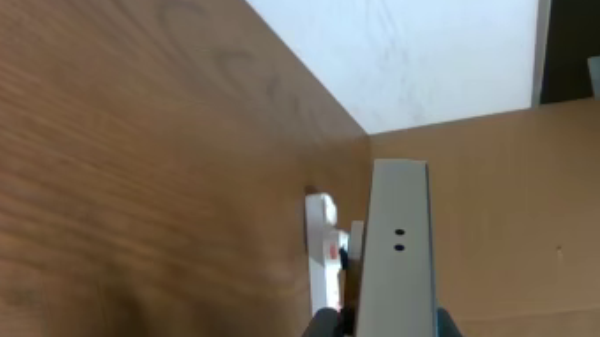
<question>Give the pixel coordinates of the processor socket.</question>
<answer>No processor socket visible</answer>
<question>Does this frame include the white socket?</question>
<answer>Yep</answer>
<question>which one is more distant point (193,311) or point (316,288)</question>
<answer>Point (316,288)</answer>
